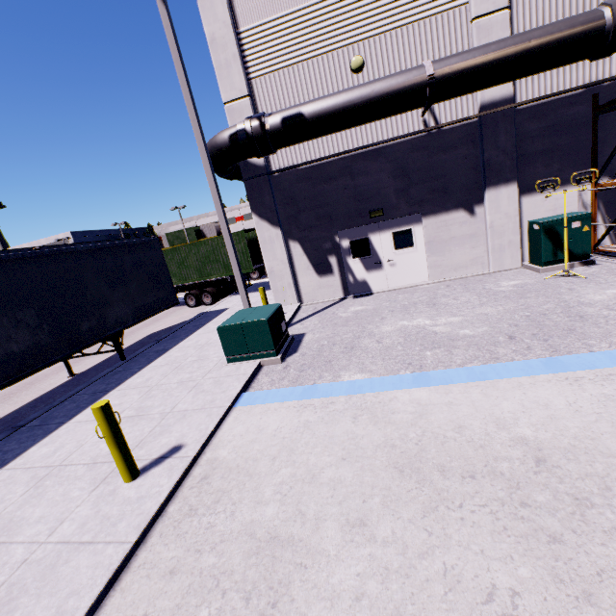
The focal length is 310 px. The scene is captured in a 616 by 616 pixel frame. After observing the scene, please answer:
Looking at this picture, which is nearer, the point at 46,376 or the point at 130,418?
the point at 130,418

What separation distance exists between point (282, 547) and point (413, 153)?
1115cm

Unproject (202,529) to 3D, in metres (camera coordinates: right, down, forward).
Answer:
(-1.16, 2.43, 3.38)

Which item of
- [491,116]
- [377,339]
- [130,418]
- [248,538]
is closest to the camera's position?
[248,538]

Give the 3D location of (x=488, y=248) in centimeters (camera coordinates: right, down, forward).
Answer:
(624, -205, 1065)

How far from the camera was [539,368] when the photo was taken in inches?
191

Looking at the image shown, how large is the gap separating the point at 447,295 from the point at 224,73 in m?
10.4

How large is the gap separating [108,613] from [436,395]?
4495 millimetres

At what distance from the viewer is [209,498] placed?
379 centimetres

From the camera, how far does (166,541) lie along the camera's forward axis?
3336 mm

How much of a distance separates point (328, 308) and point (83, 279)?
7.57 metres

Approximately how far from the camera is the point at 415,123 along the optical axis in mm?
10078

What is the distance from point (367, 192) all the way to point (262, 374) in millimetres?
7536

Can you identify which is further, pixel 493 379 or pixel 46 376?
pixel 46 376

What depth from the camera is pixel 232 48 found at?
399 inches

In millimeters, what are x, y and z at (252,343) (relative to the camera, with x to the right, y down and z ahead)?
(-1326, 842, 7379)

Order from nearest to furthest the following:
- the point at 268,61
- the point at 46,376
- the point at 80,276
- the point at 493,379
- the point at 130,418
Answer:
the point at 493,379 → the point at 130,418 → the point at 80,276 → the point at 268,61 → the point at 46,376

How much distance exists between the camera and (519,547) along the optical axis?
2.55 metres

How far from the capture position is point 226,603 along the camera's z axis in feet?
8.61

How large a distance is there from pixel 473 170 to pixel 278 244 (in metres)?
7.09

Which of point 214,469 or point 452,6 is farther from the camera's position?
point 452,6

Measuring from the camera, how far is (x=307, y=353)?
298 inches

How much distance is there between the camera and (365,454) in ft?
12.8
